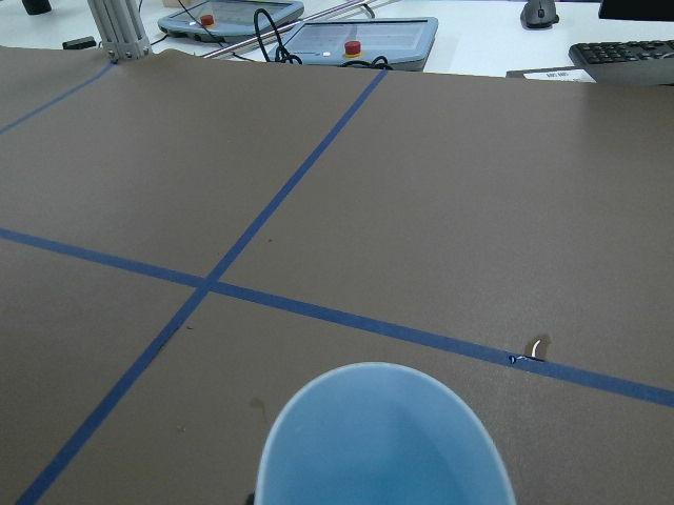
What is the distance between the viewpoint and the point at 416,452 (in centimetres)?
16.3

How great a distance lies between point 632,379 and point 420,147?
10.77 inches

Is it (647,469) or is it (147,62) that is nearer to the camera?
(647,469)

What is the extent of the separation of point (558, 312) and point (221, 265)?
9.13 inches

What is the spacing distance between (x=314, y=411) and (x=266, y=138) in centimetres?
39.6

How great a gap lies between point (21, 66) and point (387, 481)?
863 millimetres

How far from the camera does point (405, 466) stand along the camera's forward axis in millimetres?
165

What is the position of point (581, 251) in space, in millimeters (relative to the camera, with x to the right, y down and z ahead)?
(169, 1, 336)

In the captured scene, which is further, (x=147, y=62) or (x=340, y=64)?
(x=340, y=64)

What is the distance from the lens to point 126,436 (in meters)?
0.262

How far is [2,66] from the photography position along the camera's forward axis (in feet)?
2.509

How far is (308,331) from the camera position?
30.5cm

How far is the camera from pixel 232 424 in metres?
0.262

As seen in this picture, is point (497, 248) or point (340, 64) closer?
point (497, 248)

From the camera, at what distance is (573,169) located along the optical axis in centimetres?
41.2

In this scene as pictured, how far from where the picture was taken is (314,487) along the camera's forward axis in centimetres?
15.8

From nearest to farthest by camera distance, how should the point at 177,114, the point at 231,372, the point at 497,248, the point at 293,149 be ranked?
the point at 231,372 < the point at 497,248 < the point at 293,149 < the point at 177,114

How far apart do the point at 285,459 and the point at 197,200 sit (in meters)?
0.321

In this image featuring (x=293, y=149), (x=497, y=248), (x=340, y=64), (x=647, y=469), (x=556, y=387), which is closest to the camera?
(x=647, y=469)

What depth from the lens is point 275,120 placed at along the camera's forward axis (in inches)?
21.04

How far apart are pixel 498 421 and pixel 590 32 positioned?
929 millimetres

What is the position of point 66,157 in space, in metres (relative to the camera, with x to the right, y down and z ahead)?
(-0.286, -0.099, 0.514)

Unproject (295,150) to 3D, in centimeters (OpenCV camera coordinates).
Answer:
(-4.1, -9.8, 47.9)
